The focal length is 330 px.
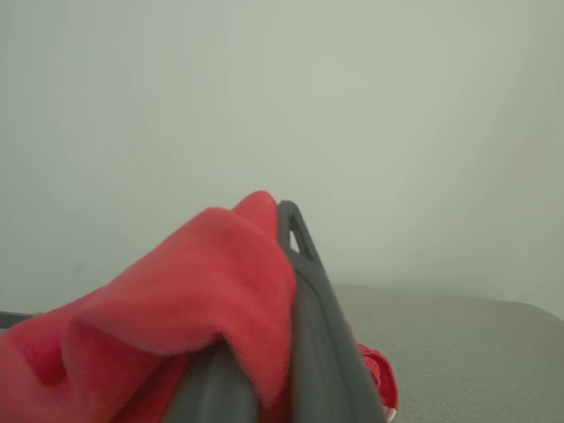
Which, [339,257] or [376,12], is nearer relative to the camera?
[376,12]

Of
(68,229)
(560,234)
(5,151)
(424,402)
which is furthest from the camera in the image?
(560,234)

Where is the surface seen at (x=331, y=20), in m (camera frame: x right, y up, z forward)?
(0.103, 0.405, 0.719)

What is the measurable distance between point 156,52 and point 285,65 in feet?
0.888

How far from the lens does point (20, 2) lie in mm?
563

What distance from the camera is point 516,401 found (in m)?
0.522

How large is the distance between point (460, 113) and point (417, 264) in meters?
0.457

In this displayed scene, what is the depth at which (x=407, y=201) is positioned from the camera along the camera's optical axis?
95.6 centimetres

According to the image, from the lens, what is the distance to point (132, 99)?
671 millimetres

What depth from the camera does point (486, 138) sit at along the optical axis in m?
0.943

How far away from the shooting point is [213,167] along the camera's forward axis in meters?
0.767

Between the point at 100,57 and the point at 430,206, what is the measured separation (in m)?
0.908

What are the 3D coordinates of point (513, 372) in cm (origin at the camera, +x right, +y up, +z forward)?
(41.8, -29.2, 59.7)

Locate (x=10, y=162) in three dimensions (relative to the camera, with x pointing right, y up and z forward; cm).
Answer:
(-56.7, 10.5, 64.6)

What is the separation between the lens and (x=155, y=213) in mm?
770

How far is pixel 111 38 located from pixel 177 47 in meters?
0.124

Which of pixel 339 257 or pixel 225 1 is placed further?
pixel 339 257

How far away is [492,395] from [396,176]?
554 millimetres

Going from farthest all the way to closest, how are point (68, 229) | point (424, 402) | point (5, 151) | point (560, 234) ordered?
point (560, 234) → point (68, 229) → point (5, 151) → point (424, 402)

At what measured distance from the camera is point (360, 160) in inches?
34.02

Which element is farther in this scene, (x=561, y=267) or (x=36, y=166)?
(x=561, y=267)

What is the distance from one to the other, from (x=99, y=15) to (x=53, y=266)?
0.560 metres

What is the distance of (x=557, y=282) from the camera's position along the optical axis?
4.262ft
